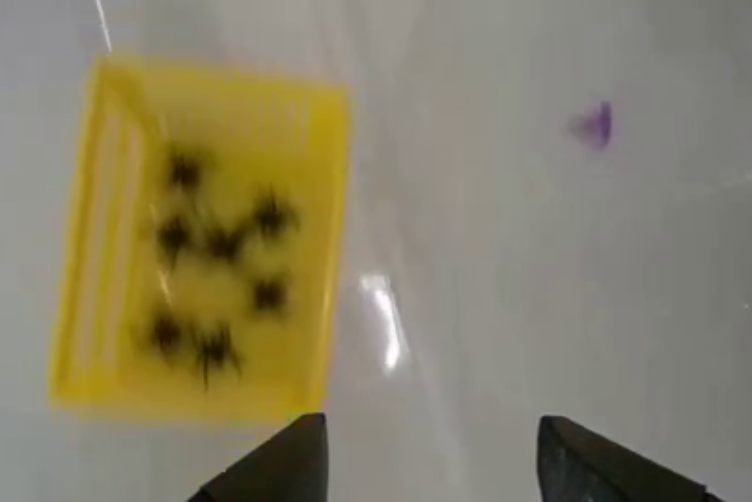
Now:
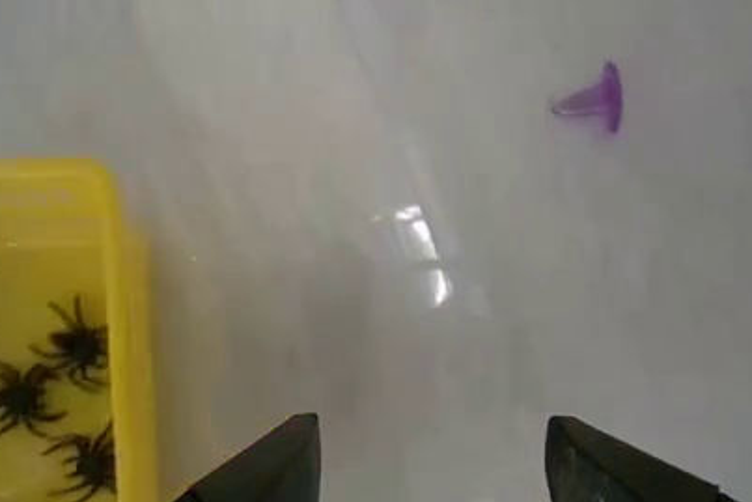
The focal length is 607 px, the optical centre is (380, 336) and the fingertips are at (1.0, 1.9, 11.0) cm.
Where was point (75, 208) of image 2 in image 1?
[303, 125]
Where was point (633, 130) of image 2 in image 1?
[616, 150]
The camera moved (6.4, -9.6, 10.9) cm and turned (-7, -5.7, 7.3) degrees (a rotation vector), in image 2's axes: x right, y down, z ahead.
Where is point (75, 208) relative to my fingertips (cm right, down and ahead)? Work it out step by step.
Same point in image 1: (303, 125)
Lens distortion: small
Corrected for the turn = (303, 125) rotated by (7, 5.7, -7.3) degrees = (329, 49)
Shift in x = 329 − 75 = 254 px
Pixels from centre = 329 − 380 = -51 px
Depth = (focal length × move right − pixels from centre × move ahead) ÷ shift = (607 × 6.4 − (-51) × 10.9) ÷ 254 = (3884.8 − (-555.9)) ÷ 254 = 4440.7 ÷ 254 = 17.5 cm
Right of the camera = (x − centre x) × depth ÷ focal length = (75 − 380) × 17.5 ÷ 607 = -8.8 cm
Down from the camera = (y − centre y) × depth ÷ focal length = (208 − 336) × 17.5 ÷ 607 = -3.7 cm
Offset = (right, down, depth) − fingertips = (-8.8, -3.7, 17.5) − (1.0, 1.9, 11.0) = (-9.8, -5.6, 6.5) cm
Between the fingers? no
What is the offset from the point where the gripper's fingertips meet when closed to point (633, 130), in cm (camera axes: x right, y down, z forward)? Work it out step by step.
Same point in image 1: (616, 150)
Lens distortion: small
Corrected for the turn = (616, 150) rotated by (7, 5.7, -7.3) degrees = (669, 19)
Shift in y = 19 − 130 = -111 px
Pixels from centre = 19 − 336 = -317 px
Depth = (focal length × move down − pixels from centre × move ahead) ÷ shift = (607 × (-9.6) − (-317) × 10.9) ÷ (-111) = (-5827.2 − (-3455.3)) ÷ (-111) = -2371.9 ÷ (-111) = 21.4 cm
Right of the camera ≈ 9.0 cm
Down from the camera ≈ -7.4 cm
Offset = (right, down, depth) − fingertips = (9.0, -7.4, 21.4) − (1.0, 1.9, 11.0) = (8.0, -9.3, 10.4) cm
Between the fingers? no
